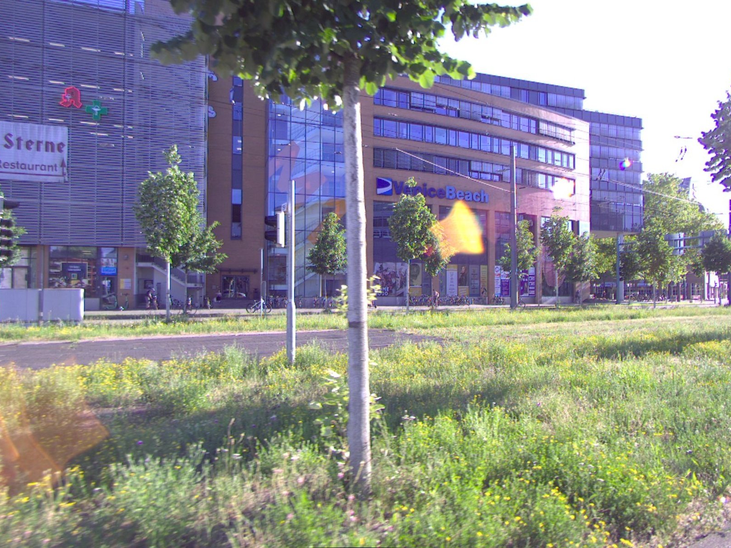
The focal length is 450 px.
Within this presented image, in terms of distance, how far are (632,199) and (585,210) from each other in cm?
1225

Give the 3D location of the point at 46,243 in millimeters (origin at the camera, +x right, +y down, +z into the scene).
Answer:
(-23583, -2166, 32880)

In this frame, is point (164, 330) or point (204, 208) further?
point (204, 208)

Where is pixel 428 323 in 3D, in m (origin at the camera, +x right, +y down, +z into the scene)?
(2.63, 1.98, 18.84)

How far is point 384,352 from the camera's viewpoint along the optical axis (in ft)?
30.5

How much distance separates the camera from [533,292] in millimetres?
55371

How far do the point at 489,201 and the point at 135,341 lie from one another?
45570 millimetres

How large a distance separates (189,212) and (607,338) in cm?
1547

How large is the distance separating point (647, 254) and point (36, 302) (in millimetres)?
36853

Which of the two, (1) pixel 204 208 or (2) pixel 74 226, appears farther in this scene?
(1) pixel 204 208

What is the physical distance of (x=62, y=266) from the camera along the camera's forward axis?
109 feet

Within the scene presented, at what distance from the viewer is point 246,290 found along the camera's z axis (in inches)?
1667

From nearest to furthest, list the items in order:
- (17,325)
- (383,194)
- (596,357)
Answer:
(596,357) < (17,325) < (383,194)

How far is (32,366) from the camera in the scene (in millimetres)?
8543

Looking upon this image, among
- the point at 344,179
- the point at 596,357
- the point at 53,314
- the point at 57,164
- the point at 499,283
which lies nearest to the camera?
the point at 344,179

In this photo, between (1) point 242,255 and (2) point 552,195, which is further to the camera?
(2) point 552,195

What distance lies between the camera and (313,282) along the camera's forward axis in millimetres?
42399

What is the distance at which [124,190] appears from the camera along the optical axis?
34.0m

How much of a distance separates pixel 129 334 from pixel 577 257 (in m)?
45.0

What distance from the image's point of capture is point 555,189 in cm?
5767

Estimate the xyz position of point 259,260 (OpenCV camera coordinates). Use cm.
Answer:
(-1010, -125, 4273)

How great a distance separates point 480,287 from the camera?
5165cm

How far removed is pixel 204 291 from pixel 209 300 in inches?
107
